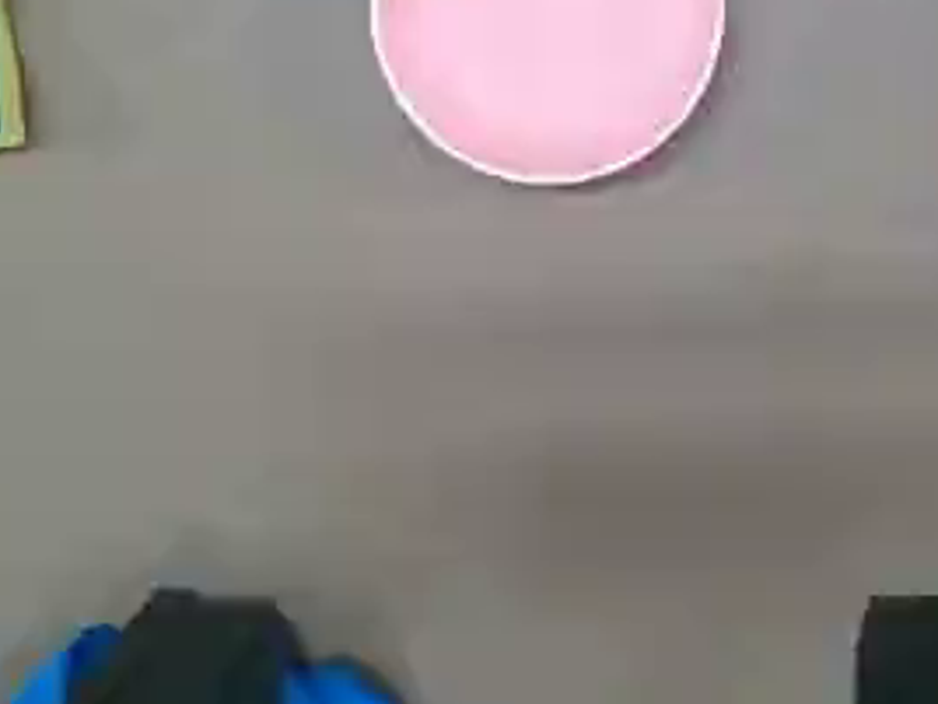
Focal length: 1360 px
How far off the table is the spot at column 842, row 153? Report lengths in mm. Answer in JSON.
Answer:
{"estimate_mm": 0}
